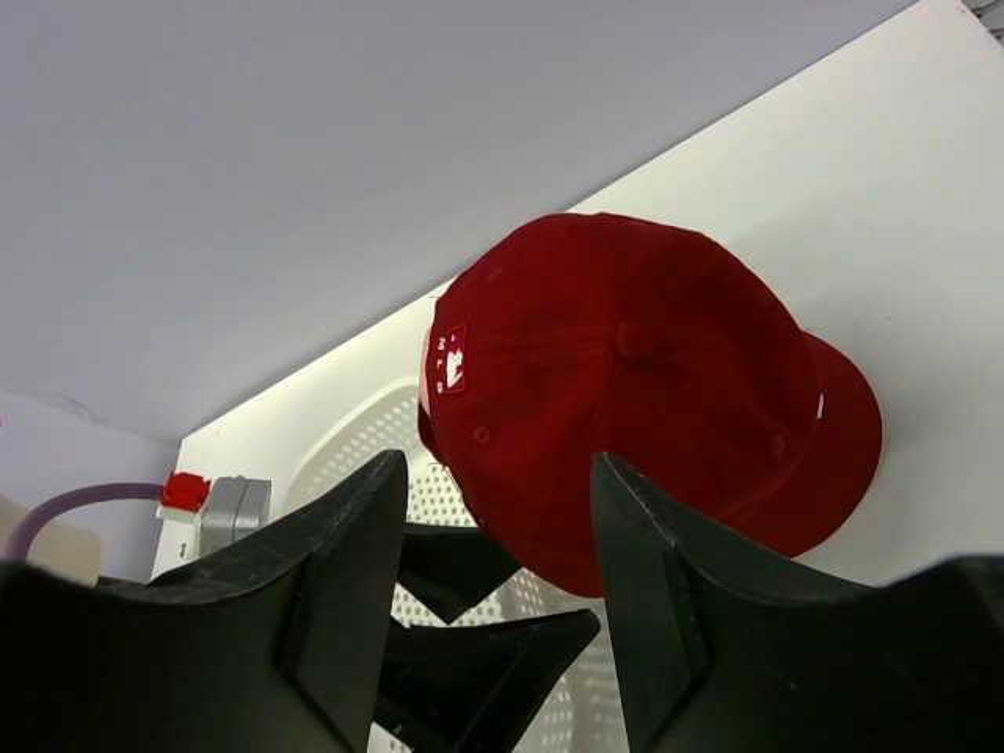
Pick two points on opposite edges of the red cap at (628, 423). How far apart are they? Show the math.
Actual size ≈ 16.3 cm
Opposite edges: (510, 552), (760, 279)
Apparent size = √((760 − 510)² + (552 − 279)²) = 370 px
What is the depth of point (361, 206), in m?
0.636
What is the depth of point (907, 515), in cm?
34.5
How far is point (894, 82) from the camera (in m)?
0.459
